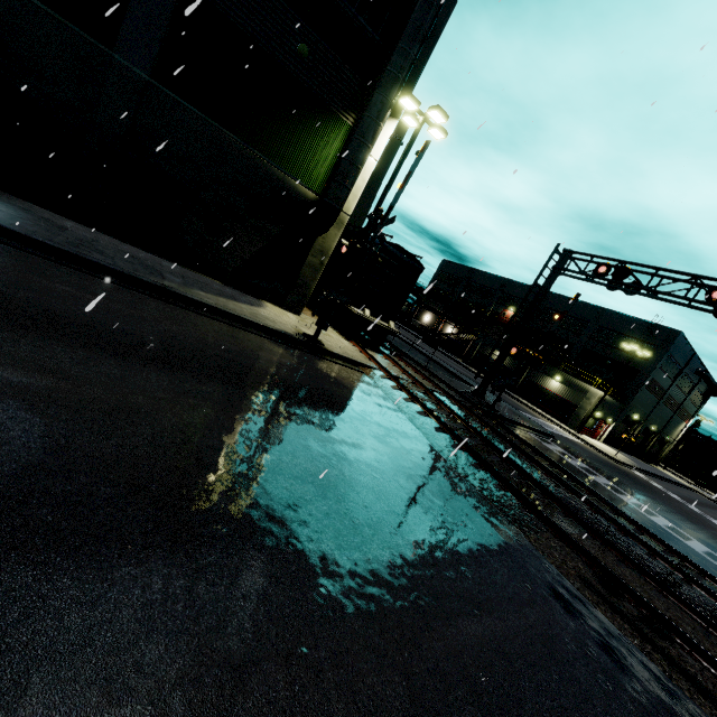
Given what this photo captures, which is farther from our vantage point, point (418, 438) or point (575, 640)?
point (418, 438)

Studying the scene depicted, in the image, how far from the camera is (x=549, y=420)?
119ft

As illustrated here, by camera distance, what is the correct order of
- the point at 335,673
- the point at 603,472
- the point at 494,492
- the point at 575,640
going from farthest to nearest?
the point at 603,472 > the point at 494,492 > the point at 575,640 > the point at 335,673

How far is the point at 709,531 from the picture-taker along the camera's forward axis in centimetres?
2159

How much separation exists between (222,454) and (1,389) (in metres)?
2.46

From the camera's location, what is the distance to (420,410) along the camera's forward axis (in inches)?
472

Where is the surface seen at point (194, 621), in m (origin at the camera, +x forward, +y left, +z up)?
(2.78, 1.27, -2.04)

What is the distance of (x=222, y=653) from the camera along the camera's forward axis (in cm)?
267

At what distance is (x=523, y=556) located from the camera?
654cm

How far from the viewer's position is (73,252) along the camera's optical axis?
853cm

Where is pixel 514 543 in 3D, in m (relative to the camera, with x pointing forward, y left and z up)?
(6.81, -2.97, -3.52)

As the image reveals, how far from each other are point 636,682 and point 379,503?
4.08 meters

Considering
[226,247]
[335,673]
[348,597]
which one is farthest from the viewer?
[226,247]

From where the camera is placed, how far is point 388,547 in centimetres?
480

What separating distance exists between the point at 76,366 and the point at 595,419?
46.2m

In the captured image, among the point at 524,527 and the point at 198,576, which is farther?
the point at 524,527

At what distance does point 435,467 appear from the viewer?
27.5 ft

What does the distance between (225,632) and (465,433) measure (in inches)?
423

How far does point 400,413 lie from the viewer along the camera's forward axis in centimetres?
1109

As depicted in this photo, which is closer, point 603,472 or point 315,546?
point 315,546

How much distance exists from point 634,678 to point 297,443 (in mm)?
5765

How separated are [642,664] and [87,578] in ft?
24.0

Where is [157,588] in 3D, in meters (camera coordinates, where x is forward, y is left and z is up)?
(2.86, 1.60, -1.84)
